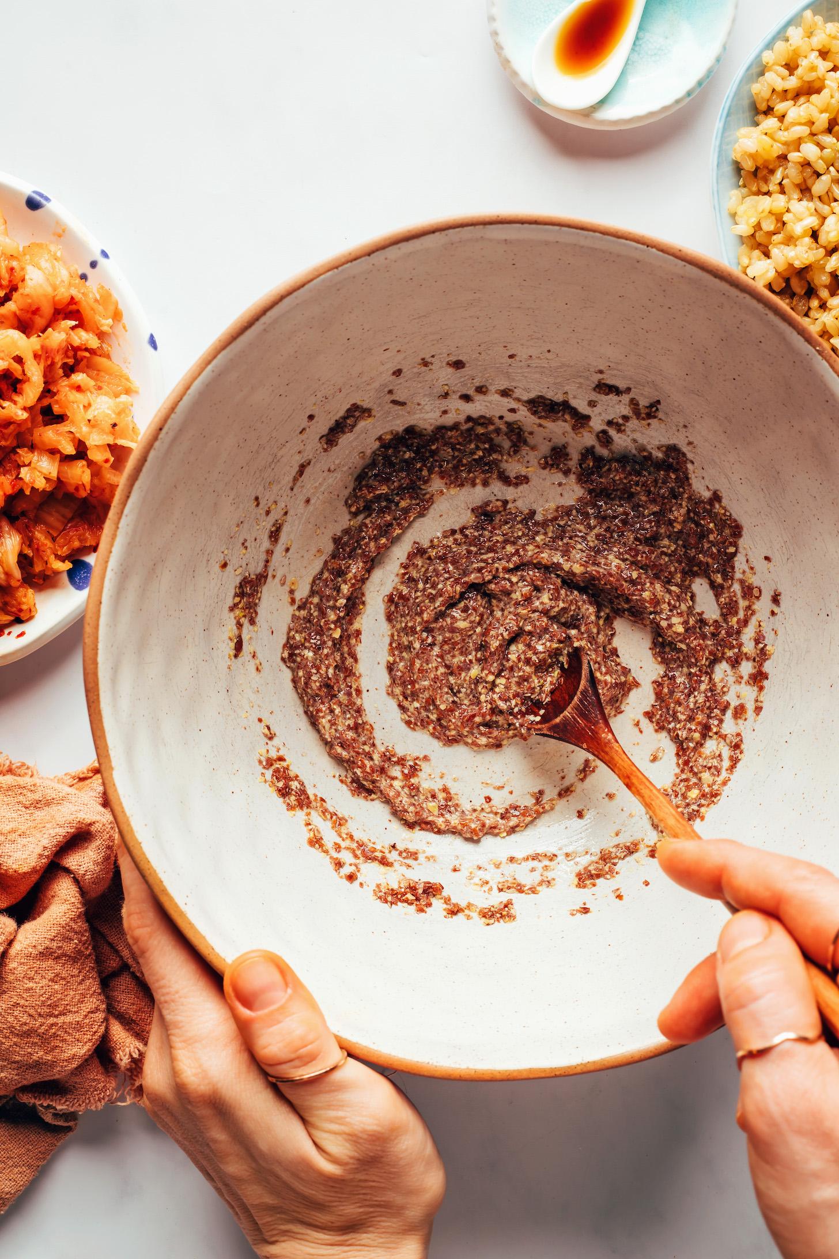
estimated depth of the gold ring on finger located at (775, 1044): 26.2 centimeters
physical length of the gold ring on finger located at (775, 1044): 1.9 centimeters
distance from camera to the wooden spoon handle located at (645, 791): 36.2 centimeters
